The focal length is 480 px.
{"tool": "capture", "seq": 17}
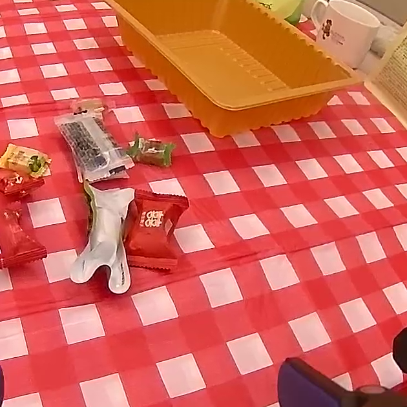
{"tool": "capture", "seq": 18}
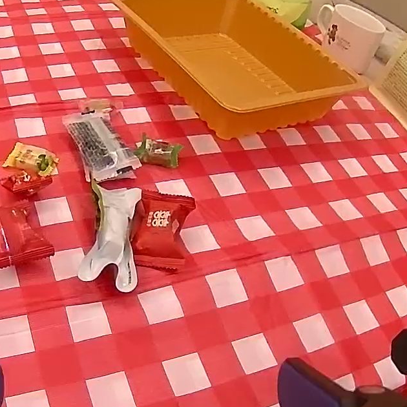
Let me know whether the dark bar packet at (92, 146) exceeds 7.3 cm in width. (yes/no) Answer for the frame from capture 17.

no

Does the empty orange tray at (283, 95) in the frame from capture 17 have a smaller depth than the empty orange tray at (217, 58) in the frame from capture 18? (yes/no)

yes

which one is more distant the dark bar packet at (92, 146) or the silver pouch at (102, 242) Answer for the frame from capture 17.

the dark bar packet

